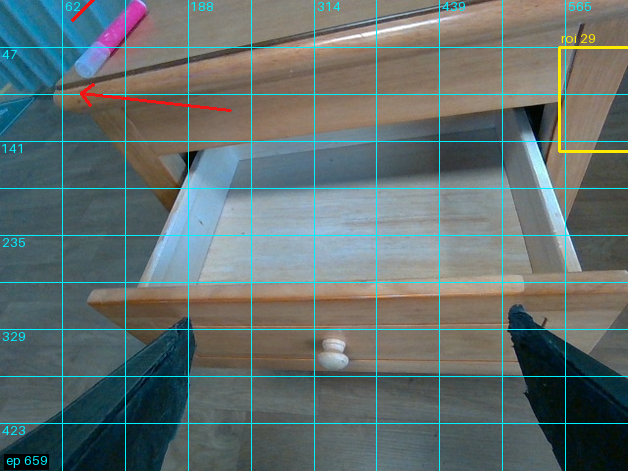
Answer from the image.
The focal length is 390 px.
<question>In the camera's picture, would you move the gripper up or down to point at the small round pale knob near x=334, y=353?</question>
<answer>down</answer>
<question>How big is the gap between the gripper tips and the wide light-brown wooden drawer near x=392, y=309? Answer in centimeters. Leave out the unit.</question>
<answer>16.7</answer>
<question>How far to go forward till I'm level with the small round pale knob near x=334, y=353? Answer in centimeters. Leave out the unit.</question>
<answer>13.8</answer>
